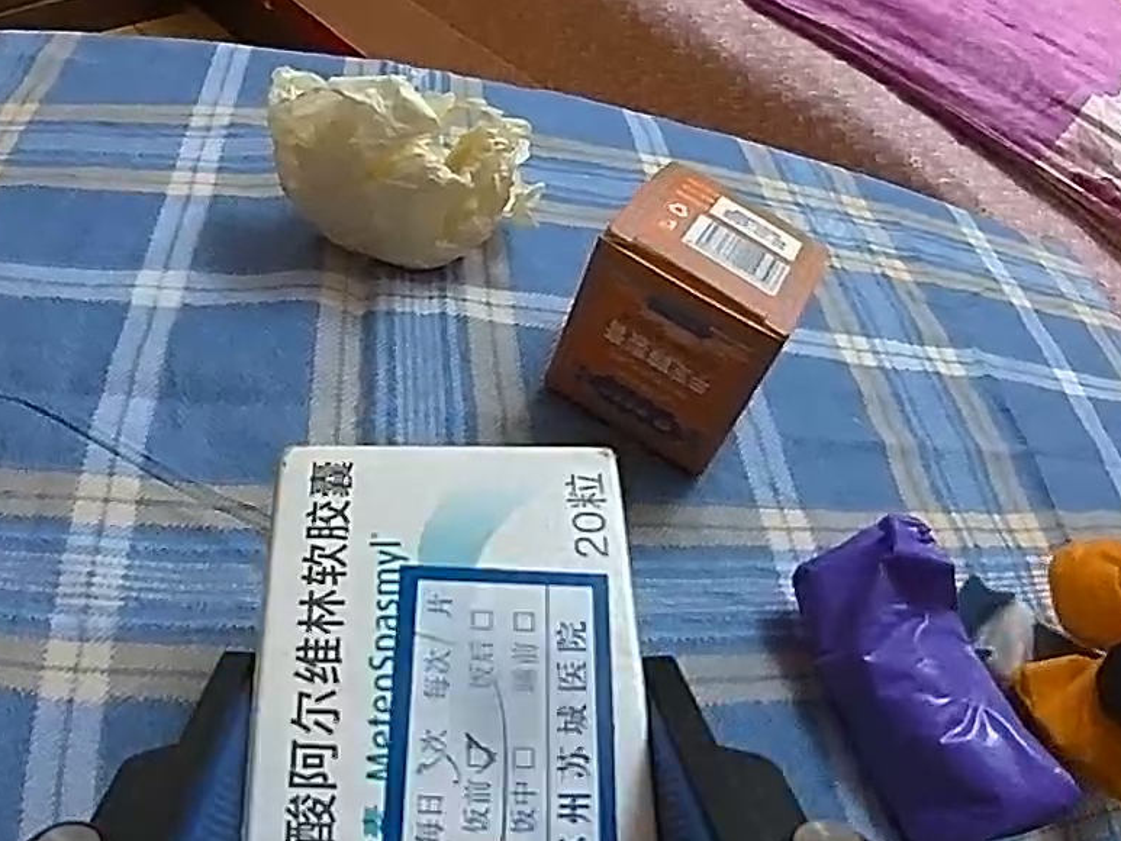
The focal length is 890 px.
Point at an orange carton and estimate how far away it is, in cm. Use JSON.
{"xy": [691, 296], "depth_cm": 17.3}
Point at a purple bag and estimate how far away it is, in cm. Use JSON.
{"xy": [957, 767], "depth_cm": 14.4}
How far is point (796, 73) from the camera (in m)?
0.699
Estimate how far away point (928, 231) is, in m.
0.317
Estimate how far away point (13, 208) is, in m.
0.224
